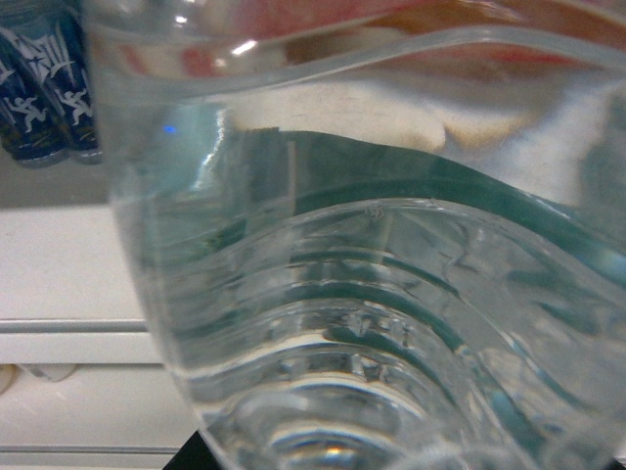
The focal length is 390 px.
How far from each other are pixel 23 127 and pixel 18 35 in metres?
0.107

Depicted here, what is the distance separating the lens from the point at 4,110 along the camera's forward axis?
0.389 m

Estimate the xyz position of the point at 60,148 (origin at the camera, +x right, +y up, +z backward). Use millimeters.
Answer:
(-289, 111, -432)

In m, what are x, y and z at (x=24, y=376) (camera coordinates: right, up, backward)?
(-0.455, -0.199, -0.602)

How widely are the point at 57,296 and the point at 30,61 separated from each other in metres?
0.222

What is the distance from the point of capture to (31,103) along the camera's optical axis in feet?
1.285

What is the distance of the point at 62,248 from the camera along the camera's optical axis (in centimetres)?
34.9

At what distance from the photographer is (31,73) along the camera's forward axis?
1.208ft

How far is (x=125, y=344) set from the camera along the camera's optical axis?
29.3 cm

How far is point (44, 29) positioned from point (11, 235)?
190 mm

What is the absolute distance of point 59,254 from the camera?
0.345 meters

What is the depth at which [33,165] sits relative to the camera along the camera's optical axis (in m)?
0.438

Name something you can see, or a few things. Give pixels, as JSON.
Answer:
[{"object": "clear ribbed water bottle", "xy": [391, 295]}]

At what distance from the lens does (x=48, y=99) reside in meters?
0.393
